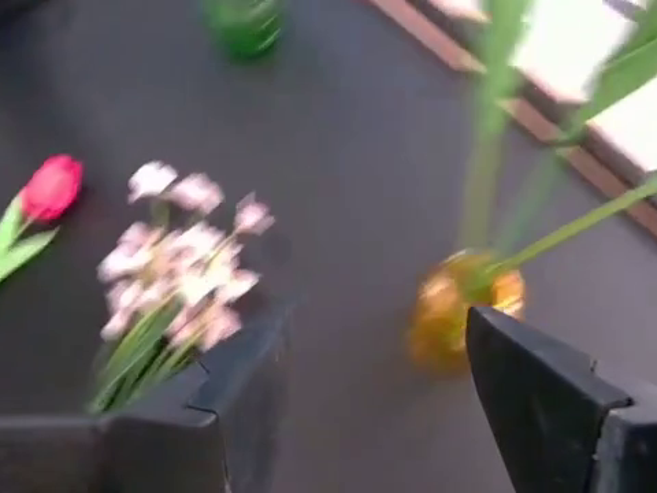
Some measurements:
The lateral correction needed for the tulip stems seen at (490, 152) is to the right.
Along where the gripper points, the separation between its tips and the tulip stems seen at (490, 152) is 10.9 inches.
